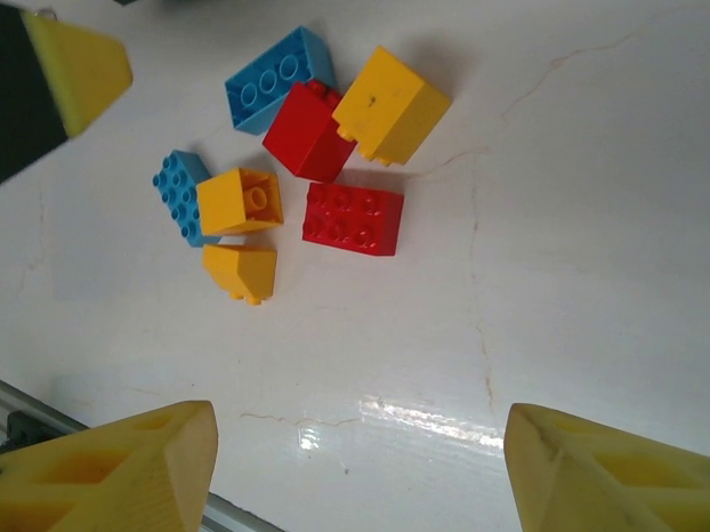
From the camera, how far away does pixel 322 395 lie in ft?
0.855

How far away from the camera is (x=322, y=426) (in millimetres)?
261

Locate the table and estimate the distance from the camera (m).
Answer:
(563, 161), 0.187 m

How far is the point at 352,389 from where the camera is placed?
24.9cm

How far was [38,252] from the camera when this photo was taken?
0.469 meters

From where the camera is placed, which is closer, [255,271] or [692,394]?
[692,394]

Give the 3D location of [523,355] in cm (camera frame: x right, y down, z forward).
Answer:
(7.4, 4.0, 19.7)

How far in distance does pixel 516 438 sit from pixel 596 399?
0.116 meters

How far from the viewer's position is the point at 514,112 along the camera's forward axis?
198mm

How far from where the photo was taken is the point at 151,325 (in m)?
0.356

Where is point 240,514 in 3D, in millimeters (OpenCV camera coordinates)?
(-78, 169, 304)

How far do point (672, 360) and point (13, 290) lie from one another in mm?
616

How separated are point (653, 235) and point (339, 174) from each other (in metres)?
0.152

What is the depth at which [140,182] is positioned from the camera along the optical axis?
35.9 cm

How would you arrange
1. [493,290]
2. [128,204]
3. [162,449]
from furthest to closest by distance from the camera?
[128,204] → [493,290] → [162,449]

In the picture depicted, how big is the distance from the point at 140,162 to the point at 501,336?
308 millimetres

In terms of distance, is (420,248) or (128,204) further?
(128,204)

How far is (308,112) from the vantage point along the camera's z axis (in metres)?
0.223
